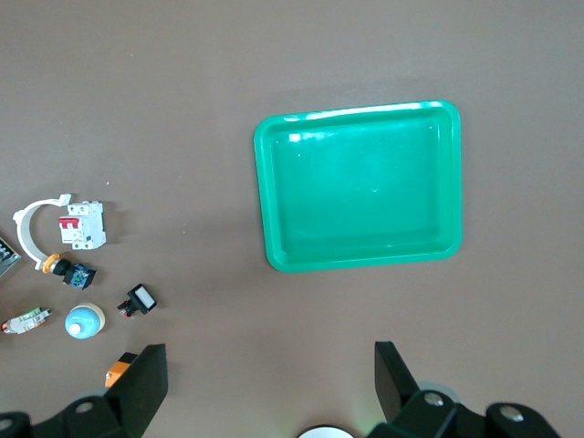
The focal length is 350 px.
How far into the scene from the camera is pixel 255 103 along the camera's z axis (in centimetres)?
58.8

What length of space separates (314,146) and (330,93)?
3.53 inches

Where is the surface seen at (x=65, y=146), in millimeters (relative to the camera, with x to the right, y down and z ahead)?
(-400, -129, 611)

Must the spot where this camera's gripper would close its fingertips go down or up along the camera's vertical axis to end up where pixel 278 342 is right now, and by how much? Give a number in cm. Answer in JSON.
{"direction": "down", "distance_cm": 17.1}

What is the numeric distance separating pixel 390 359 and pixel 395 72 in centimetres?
54.5

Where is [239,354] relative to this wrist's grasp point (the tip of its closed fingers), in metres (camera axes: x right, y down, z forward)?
(-0.094, 0.197, 0.510)

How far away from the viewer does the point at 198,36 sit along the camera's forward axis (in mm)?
571

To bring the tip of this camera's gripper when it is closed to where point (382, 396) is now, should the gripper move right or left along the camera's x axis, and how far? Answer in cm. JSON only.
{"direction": "right", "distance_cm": 4.5}

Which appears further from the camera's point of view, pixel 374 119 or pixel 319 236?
pixel 319 236

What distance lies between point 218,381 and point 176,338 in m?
0.120

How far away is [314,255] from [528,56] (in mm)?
475

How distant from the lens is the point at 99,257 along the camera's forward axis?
25.48 inches

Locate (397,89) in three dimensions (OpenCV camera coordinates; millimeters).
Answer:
(169, -214, 576)

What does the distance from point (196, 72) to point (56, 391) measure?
2.231 feet

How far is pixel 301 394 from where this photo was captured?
0.685 meters

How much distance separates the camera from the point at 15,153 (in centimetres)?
61.6

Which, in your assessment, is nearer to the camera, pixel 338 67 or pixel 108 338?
pixel 338 67

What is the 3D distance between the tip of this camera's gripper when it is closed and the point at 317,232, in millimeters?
466

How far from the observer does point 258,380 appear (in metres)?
0.683

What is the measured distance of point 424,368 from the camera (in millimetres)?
666

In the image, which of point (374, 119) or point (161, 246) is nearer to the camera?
point (374, 119)

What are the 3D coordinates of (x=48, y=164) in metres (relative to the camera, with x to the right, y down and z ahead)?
(-0.433, -0.099, 0.618)

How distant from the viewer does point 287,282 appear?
64.3cm

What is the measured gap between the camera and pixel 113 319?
66.9 centimetres

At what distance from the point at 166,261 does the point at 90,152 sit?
230 mm
